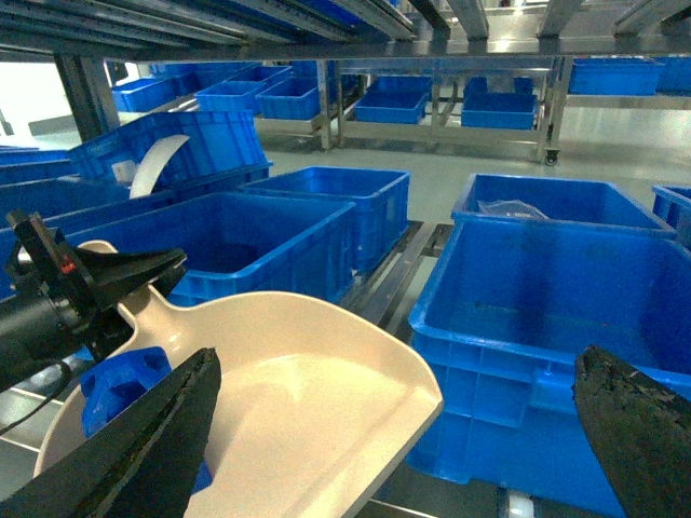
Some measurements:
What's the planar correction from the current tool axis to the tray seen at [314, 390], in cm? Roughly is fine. It's 4 centimeters left and 17 centimeters down in the gripper's frame.
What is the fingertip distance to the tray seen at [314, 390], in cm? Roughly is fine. Around 23 centimeters to the tray seen at [314, 390].
